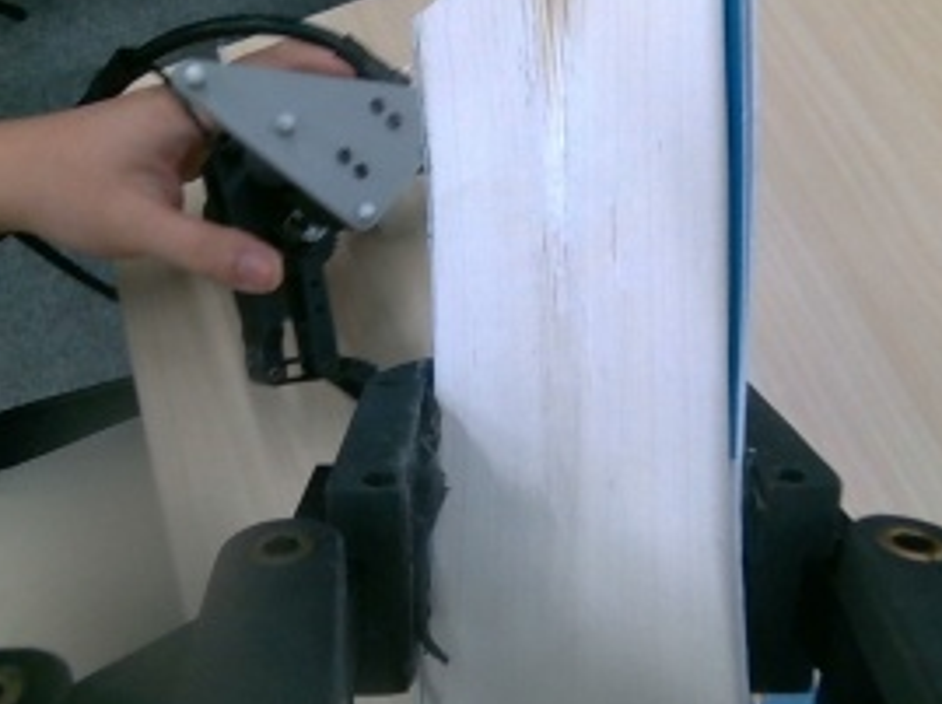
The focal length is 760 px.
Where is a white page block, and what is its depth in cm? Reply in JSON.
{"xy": [583, 222], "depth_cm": 8.1}
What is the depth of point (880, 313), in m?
0.337
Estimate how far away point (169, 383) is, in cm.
35.8
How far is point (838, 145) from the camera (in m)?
0.370
